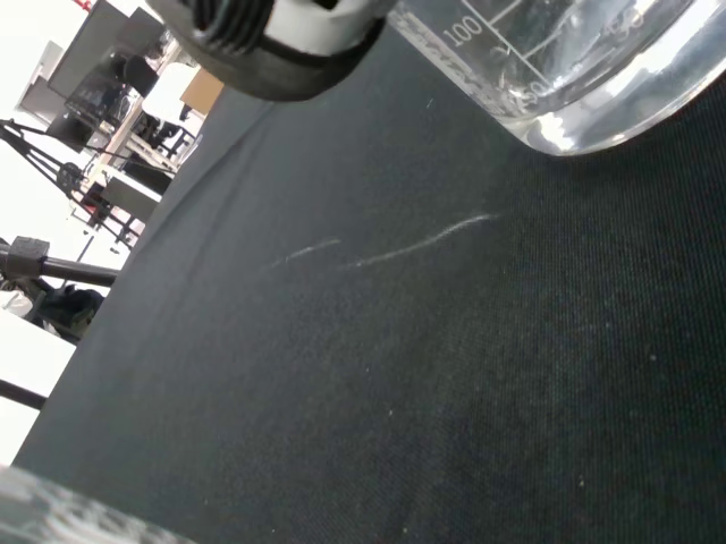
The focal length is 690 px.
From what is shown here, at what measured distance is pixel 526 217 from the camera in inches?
5.79

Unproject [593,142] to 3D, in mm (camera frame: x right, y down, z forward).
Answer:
(43, -25, 131)

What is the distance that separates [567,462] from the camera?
0.10 metres

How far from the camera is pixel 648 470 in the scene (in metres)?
0.09

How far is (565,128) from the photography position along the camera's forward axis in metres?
0.13

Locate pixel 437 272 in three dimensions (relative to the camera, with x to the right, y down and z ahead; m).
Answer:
(0.017, 0.000, 0.165)

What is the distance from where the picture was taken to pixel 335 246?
231 millimetres

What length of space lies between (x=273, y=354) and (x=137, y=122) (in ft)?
21.90

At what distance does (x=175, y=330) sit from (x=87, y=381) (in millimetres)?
154

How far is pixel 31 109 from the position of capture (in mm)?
6518

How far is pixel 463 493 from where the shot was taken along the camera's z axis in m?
0.12

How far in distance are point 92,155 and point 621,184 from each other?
6523 mm

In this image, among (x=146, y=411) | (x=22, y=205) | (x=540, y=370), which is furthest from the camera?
(x=22, y=205)

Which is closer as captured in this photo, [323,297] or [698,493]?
[698,493]

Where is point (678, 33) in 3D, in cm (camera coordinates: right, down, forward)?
(5.2, -4.0, 11.6)

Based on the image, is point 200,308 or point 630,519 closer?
point 630,519

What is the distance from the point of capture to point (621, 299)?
112mm

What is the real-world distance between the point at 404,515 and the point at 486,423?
0.02 m

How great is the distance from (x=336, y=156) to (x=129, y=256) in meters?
0.42

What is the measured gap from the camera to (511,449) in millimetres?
113

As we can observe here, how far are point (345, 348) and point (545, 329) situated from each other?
0.233ft

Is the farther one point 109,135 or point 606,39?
point 109,135

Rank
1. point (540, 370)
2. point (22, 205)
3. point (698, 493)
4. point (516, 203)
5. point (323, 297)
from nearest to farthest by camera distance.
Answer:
point (698, 493) < point (540, 370) < point (516, 203) < point (323, 297) < point (22, 205)
